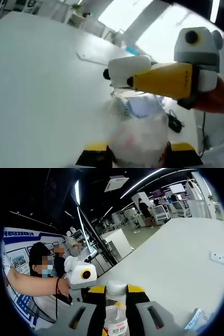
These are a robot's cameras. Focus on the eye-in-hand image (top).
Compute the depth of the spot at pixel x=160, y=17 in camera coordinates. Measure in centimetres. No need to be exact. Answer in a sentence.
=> The camera is separated from the spot at pixel x=160, y=17 by 246 centimetres.
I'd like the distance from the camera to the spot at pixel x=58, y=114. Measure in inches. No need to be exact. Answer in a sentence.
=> From where the picture was taken, the spot at pixel x=58, y=114 is about 7 inches away.
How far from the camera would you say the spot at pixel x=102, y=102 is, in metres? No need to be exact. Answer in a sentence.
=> From the lens, the spot at pixel x=102, y=102 is about 0.27 metres away.
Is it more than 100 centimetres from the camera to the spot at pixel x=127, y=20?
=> Yes
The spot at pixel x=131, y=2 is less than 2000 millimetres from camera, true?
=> No
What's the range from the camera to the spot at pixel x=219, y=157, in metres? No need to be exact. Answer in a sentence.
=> Relative to the camera, the spot at pixel x=219, y=157 sits at a depth of 0.18 metres.
